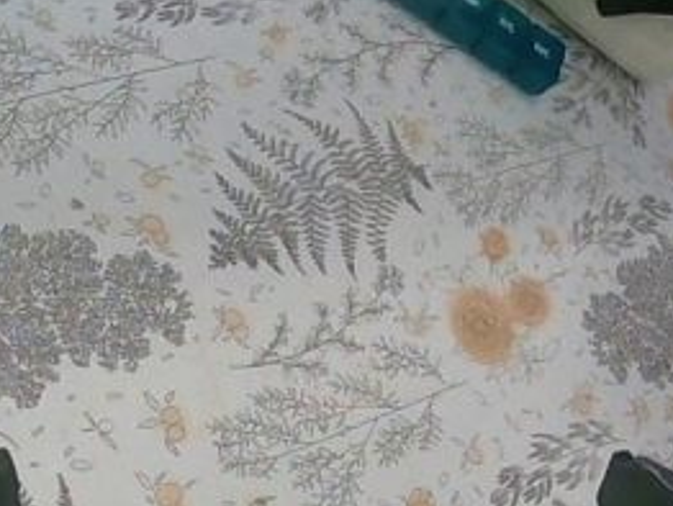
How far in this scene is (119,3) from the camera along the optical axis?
535 mm

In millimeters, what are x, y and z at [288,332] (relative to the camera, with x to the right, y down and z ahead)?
(-24, 40, 504)

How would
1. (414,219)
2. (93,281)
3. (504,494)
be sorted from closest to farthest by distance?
(93,281) → (504,494) → (414,219)

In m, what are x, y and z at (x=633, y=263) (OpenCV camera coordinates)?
(0.190, 0.007, 0.652)

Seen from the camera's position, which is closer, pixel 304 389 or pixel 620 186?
pixel 304 389

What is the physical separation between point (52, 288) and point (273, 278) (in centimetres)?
11.3

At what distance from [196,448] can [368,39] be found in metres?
0.280

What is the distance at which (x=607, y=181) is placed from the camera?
67.0 centimetres

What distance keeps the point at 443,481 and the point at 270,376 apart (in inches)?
4.21

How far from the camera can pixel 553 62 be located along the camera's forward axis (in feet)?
2.142

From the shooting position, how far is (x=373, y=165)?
575 mm

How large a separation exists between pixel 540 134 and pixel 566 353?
148 millimetres

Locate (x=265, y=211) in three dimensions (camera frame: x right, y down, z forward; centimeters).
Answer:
(-3.7, -2.0, 52.6)

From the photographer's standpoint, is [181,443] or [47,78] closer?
[181,443]

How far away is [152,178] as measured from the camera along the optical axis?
501 millimetres

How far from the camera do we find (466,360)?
1.812 feet

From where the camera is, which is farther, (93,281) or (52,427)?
(93,281)

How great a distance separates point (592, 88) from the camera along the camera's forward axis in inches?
27.57

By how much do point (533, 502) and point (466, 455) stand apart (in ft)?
0.156

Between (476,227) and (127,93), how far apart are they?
0.702ft

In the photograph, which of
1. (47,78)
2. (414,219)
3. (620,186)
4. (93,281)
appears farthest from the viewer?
(620,186)

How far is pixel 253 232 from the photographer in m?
0.517

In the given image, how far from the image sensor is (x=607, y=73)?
28.23 inches
